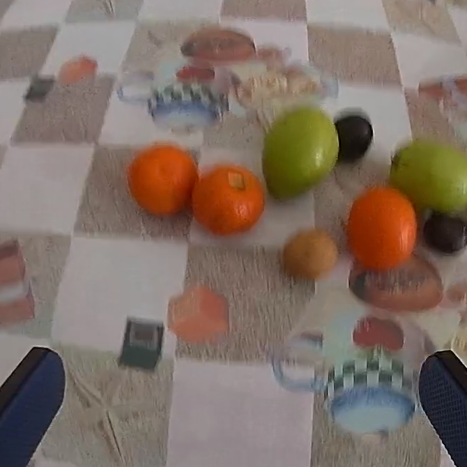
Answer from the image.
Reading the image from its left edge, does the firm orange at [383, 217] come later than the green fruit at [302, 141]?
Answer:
yes
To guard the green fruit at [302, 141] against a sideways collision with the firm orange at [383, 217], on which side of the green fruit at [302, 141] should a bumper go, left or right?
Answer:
right
